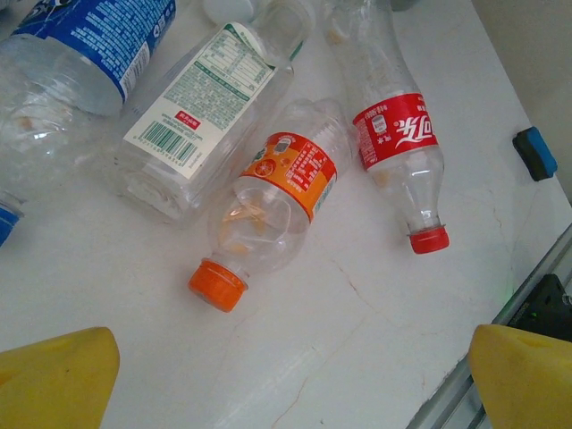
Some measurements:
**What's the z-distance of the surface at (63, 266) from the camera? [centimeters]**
The distance between the camera and the surface at (63, 266) comes out to 19.0 centimeters.

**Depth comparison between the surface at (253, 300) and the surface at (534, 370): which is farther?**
Comparing the surface at (534, 370) and the surface at (253, 300), the more distant object is the surface at (253, 300).

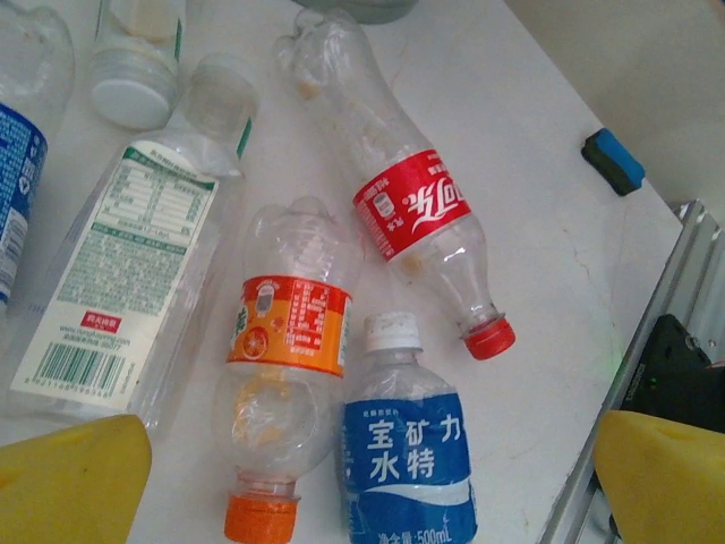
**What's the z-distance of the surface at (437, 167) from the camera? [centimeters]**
The distance between the camera and the surface at (437, 167) comes out to 26.9 centimeters.

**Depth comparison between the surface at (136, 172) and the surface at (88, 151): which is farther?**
Comparing the surface at (88, 151) and the surface at (136, 172), the more distant object is the surface at (88, 151).

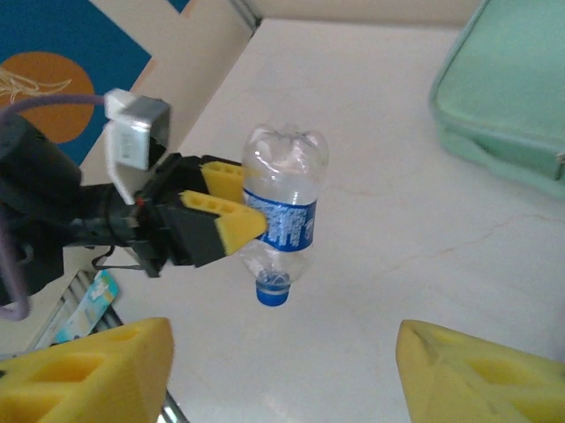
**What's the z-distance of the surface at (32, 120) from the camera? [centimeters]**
The distance between the camera and the surface at (32, 120) comes out to 62.0 centimeters.

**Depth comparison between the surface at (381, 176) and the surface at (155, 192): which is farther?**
Comparing the surface at (155, 192) and the surface at (381, 176), the more distant object is the surface at (381, 176).

